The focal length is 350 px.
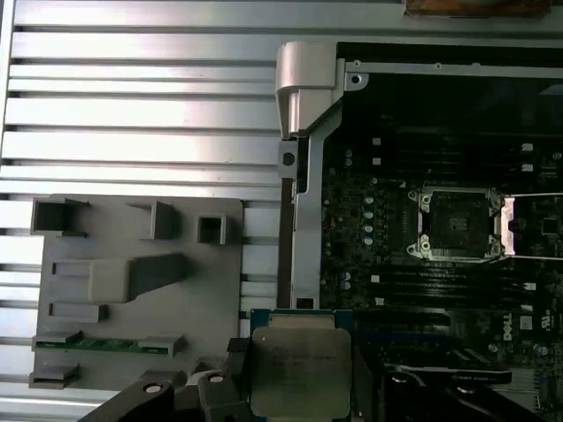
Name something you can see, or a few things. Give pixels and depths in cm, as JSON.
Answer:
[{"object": "cpu", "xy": [299, 371], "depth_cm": 14.9}]

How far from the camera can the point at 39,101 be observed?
0.40m

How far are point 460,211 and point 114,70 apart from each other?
1.348 ft

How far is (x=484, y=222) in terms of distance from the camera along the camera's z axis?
13.80 inches

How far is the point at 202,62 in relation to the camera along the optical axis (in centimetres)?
40.1

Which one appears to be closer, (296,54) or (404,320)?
(296,54)

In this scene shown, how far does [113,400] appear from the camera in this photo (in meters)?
0.10

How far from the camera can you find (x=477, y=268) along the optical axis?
34.9 cm

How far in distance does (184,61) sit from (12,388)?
1.340ft

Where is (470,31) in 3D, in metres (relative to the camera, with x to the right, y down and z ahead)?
(0.212, -0.202, 0.393)

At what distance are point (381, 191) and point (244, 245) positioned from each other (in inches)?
6.09

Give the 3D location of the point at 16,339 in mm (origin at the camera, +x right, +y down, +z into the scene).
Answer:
(-293, 142, 381)

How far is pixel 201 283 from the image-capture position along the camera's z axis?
37.3 cm

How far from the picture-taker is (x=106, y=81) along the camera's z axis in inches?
15.85

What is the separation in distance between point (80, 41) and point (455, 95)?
1.344ft

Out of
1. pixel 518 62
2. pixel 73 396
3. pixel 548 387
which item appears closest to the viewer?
pixel 518 62

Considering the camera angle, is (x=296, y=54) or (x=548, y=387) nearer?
(x=296, y=54)

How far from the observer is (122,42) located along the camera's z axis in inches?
15.97
